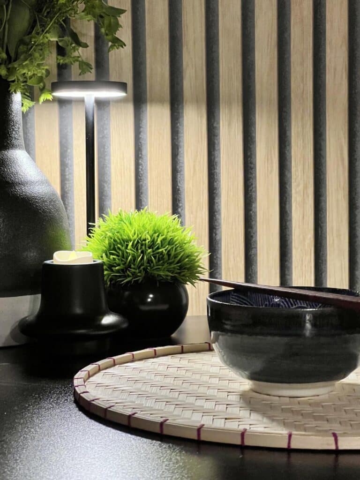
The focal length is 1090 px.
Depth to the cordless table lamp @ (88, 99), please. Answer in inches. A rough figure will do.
52 in

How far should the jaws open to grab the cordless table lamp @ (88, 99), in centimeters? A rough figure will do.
9 cm

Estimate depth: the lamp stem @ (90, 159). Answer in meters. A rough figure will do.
1.34 m

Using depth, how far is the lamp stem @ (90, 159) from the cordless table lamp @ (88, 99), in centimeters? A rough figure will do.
7 cm

